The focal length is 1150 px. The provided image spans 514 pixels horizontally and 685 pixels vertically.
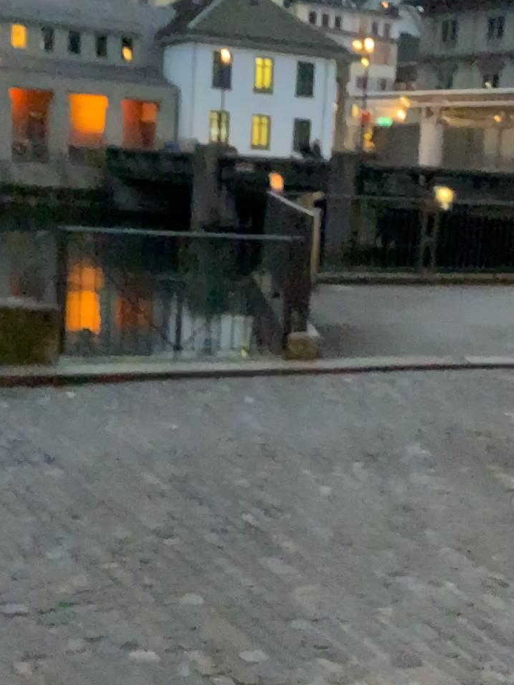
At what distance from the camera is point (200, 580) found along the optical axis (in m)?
4.02

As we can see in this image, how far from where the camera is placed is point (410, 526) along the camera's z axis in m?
4.85

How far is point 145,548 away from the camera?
4342 millimetres

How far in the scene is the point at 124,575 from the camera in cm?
404

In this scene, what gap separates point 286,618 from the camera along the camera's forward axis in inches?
145

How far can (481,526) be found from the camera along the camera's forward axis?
16.1 ft
